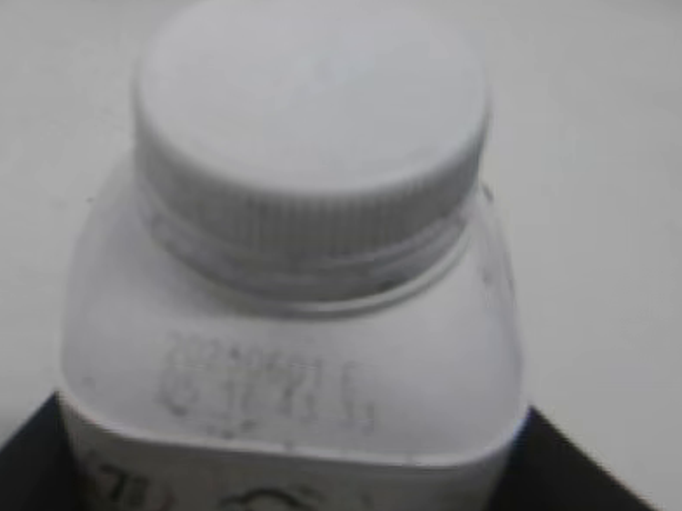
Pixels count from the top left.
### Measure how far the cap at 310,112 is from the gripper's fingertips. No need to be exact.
0.06 metres

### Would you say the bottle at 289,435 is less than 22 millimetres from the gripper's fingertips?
no

